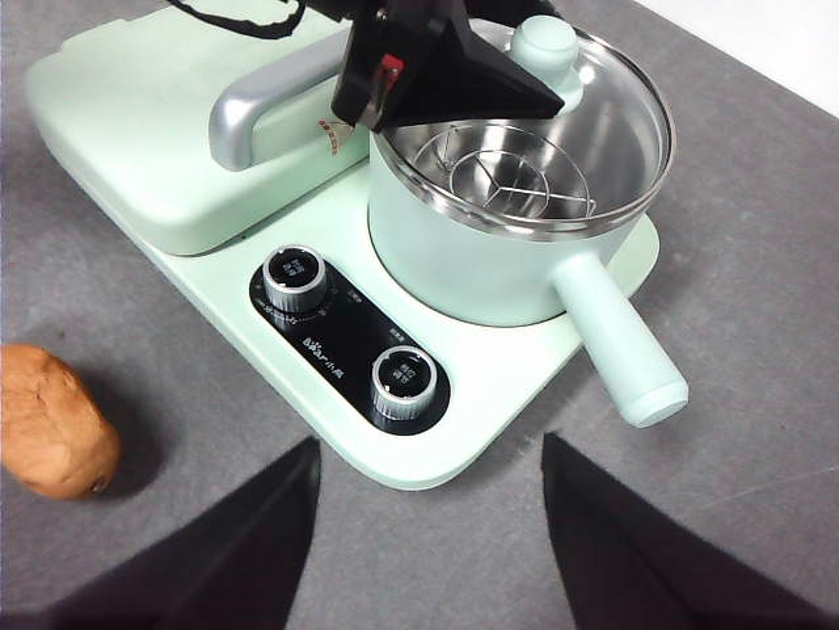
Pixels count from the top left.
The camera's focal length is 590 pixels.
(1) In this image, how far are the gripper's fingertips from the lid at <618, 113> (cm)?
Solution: 26.0 cm
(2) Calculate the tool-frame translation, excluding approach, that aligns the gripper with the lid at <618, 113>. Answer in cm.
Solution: right 10.1 cm / up 5.7 cm
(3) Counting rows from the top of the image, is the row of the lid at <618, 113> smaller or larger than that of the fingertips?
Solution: smaller
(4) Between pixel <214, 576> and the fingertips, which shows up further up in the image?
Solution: the fingertips
